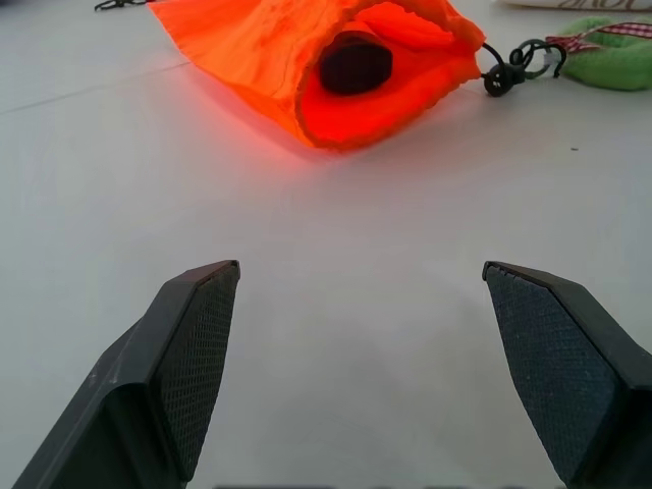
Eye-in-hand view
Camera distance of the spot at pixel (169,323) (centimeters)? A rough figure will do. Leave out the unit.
7
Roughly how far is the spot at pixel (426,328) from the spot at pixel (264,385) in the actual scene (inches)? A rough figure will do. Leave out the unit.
2
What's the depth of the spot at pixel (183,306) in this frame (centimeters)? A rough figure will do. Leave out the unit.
7
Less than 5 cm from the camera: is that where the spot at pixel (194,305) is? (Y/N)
N
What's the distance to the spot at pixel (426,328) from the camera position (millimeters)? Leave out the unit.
115
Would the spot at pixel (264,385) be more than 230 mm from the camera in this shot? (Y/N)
N
